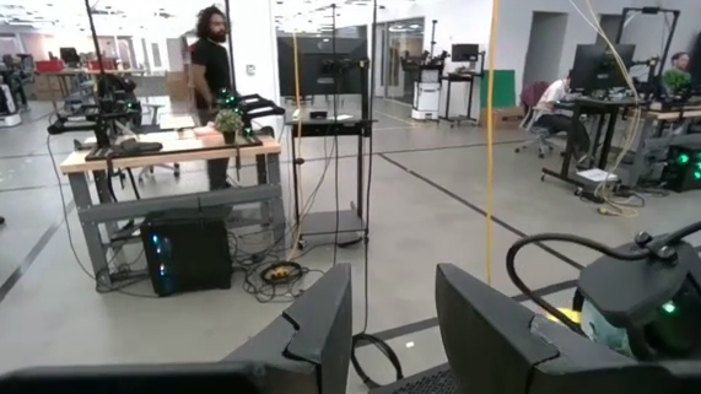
Q: the point at column 89, row 189 further from lens than the point at column 583, row 138
Reply YES or NO.
A: NO
Q: the point at column 605, row 129 further from lens than the point at column 539, row 149
Reply YES or NO.
A: NO
Q: the point at column 657, row 95 further from lens than the point at column 454, row 281
Reply YES or NO.
A: YES
